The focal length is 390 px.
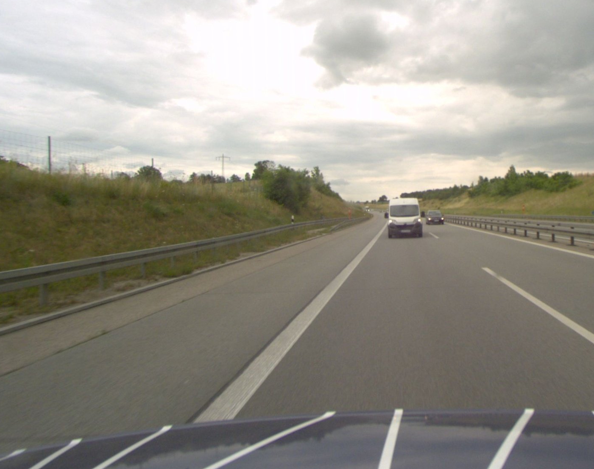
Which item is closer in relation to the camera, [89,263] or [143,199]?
[89,263]

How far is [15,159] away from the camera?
13.1 meters

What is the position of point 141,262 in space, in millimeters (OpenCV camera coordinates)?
(-3369, 632, 10294)

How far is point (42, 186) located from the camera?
1311 cm

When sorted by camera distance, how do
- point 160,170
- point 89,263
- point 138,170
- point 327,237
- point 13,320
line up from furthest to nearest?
1. point 327,237
2. point 160,170
3. point 138,170
4. point 89,263
5. point 13,320

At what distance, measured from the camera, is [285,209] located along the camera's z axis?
38331mm

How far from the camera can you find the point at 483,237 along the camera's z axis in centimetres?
1994

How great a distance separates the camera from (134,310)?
834cm

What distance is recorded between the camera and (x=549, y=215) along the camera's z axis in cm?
4591

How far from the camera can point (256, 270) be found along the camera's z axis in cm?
1274

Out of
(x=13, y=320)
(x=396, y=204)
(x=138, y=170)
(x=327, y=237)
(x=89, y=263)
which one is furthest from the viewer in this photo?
(x=327, y=237)

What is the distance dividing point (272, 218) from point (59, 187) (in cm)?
1610

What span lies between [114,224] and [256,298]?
23.3ft

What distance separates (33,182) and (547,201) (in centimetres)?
7237

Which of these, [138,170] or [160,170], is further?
[160,170]

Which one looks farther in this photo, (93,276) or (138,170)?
(138,170)

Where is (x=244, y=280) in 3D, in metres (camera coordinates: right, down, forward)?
(-1.18, 1.19, 10.87)

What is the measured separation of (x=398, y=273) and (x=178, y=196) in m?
12.3

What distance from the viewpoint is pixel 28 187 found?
12583 mm

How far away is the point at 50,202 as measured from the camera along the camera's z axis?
12599 millimetres

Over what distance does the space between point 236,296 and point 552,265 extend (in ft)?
27.4

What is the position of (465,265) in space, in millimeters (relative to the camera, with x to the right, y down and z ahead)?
(4946, 953, 10535)

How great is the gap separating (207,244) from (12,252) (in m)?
4.70
